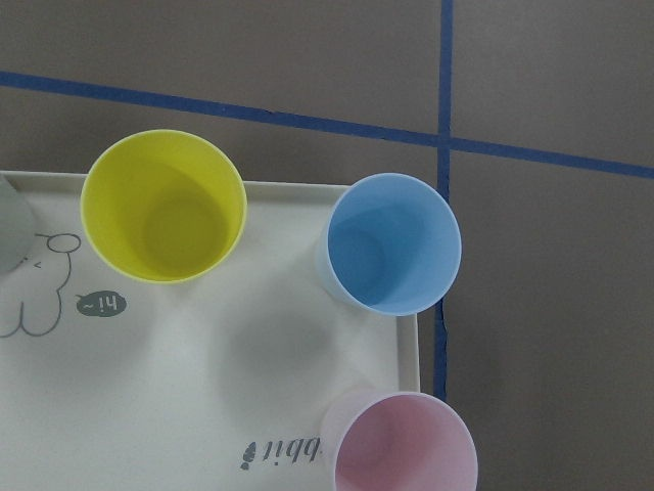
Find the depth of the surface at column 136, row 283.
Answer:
Approximately 300mm
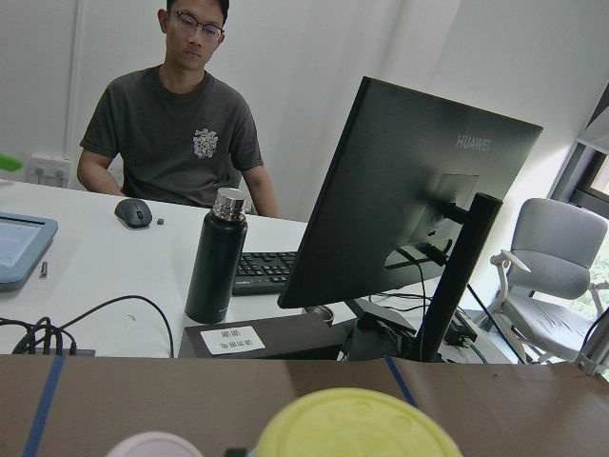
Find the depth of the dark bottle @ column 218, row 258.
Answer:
Approximately 689mm
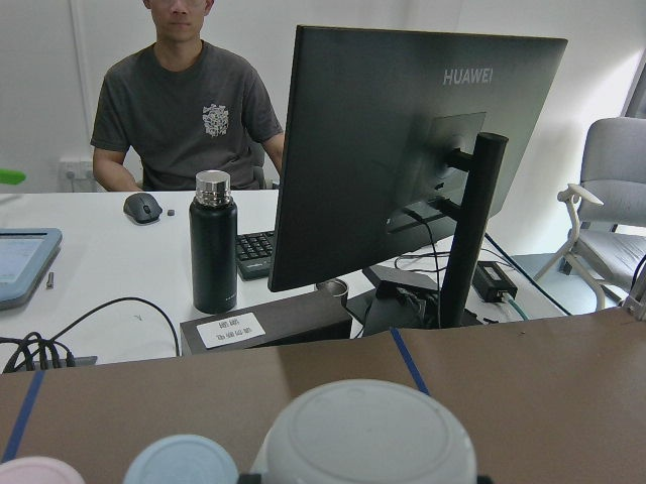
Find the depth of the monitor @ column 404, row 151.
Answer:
Approximately 590mm
